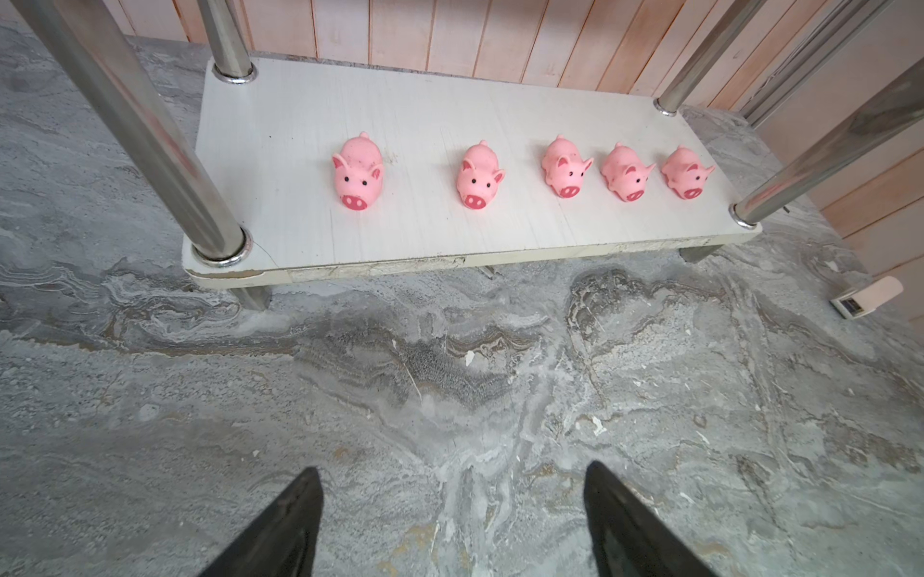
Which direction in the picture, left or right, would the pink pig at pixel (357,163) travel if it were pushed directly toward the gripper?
right
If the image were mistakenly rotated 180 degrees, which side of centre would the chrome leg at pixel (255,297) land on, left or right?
right
